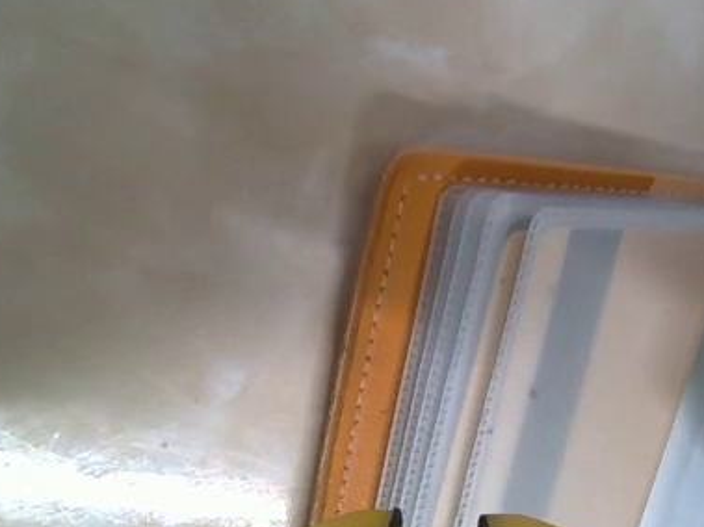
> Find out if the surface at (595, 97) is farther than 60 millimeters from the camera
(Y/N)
Y
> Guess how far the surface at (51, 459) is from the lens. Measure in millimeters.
roughly 105 millimeters
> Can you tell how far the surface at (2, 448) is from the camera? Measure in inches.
roughly 4.0 inches
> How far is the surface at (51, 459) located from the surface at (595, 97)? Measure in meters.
roughly 0.103 meters
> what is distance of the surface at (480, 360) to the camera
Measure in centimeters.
roughly 11.5 centimeters
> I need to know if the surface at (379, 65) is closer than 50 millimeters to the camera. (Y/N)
N
